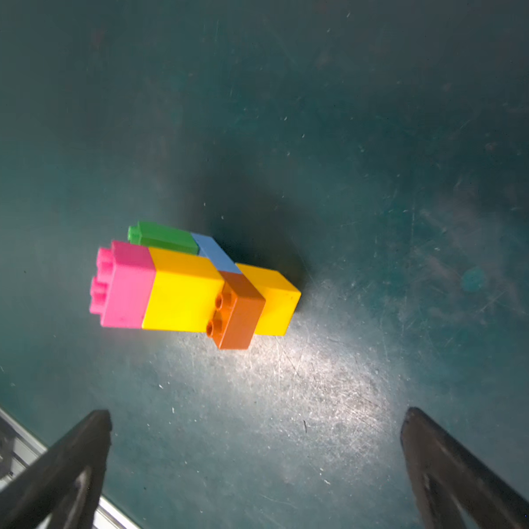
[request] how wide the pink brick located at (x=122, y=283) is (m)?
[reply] Around 0.030 meters.
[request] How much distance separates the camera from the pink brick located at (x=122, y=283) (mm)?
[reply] Around 144 millimeters.
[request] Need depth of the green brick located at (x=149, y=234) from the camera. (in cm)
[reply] Around 18.5 centimeters.
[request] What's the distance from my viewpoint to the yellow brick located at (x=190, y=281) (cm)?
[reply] Around 15.8 centimeters.
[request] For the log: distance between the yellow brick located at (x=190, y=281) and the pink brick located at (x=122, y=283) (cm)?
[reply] Around 3.3 centimeters.
